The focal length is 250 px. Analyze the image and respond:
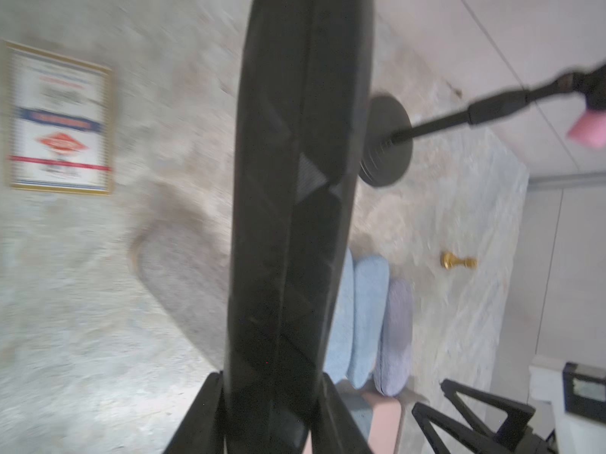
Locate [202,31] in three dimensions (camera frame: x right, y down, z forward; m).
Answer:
(-0.093, -0.166, 0.227)

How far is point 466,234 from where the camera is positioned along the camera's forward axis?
1.700ft

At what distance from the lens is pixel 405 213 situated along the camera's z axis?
40.7 centimetres

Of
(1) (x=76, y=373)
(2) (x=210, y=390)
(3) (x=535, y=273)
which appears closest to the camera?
(2) (x=210, y=390)

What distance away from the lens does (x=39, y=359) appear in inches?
6.42

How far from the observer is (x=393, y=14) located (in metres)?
0.358

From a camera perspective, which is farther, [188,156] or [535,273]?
[535,273]

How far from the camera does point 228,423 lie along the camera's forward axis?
2.74 inches

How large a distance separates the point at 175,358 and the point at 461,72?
536mm

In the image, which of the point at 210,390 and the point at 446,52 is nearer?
the point at 210,390

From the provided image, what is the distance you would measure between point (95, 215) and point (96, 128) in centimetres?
6.2

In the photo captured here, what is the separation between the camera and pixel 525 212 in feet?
2.348

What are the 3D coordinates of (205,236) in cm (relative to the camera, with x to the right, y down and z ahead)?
(-9.5, 0.9, 23.4)

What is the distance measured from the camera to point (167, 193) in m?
0.214

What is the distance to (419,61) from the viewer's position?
1.358ft

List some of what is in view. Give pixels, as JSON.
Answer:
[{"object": "black case", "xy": [295, 177]}]

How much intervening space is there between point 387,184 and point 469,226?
25.4cm

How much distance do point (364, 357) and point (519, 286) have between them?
23.23 inches
